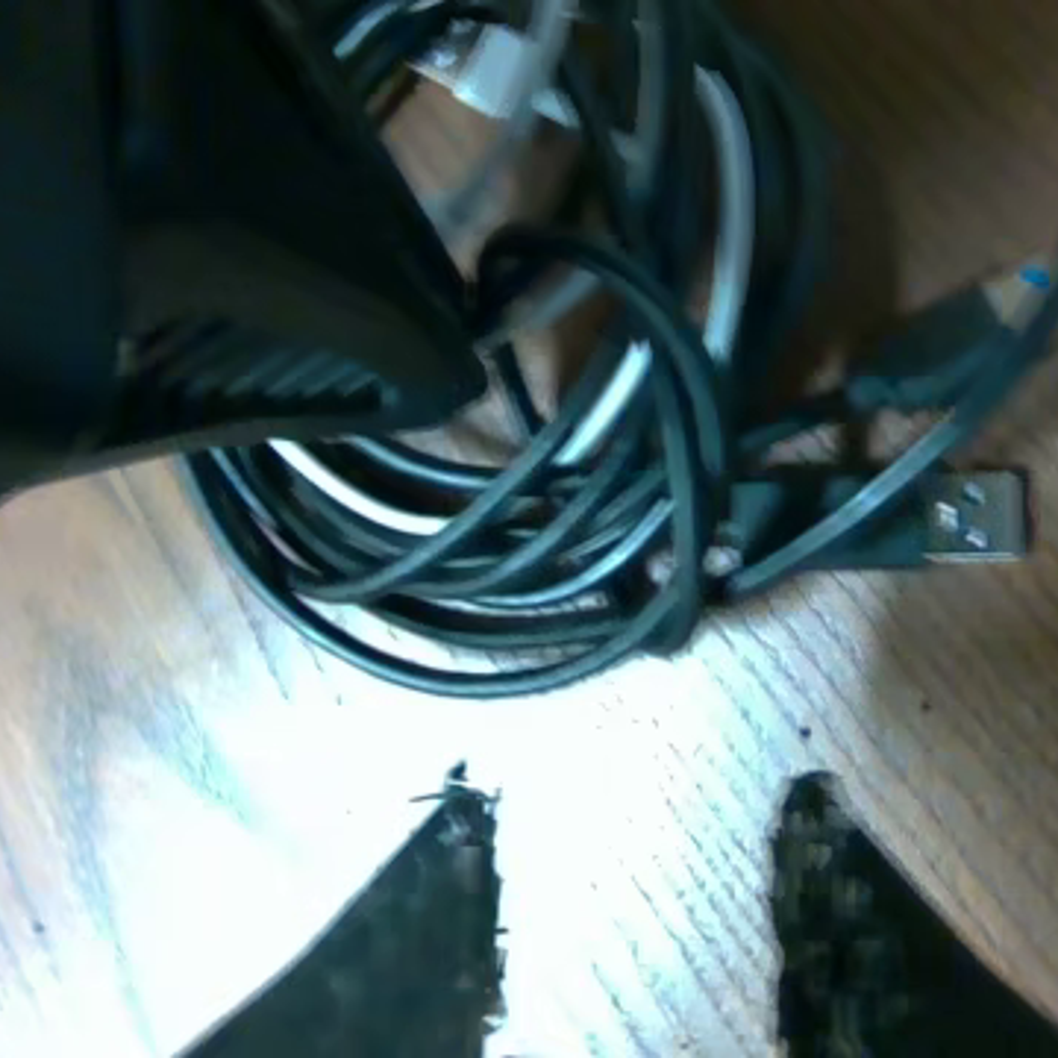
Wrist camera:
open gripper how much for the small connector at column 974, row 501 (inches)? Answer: 0.6
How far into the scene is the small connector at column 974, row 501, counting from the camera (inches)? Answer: 5.3
